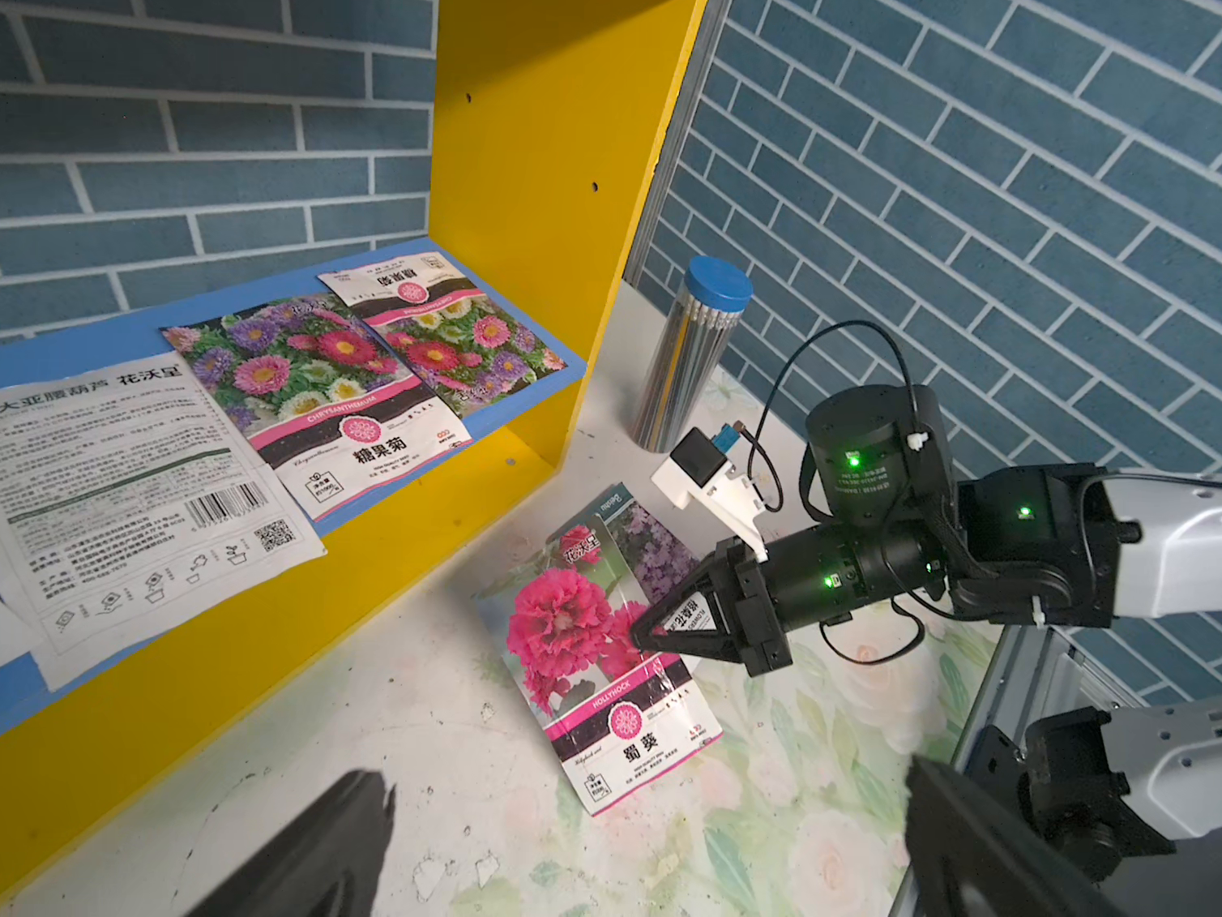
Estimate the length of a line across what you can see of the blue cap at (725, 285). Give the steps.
Physical size: about 6.7 cm
Edges: (686, 276), (752, 292)
Apparent size = sqrt((752 - 686)^2 + (292 - 276)^2) = 68 px
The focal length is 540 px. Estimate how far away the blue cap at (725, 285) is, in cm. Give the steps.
Distance = focal length * physical size / apparent size = 540 * 6.7 / 68 = 53.2 cm
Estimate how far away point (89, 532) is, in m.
0.257
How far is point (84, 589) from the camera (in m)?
0.243
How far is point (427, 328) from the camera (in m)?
0.425
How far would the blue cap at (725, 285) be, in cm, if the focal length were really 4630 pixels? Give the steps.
Distance = focal length * physical size / apparent size = 4630 * 6.7 / 68 = 456.2 cm
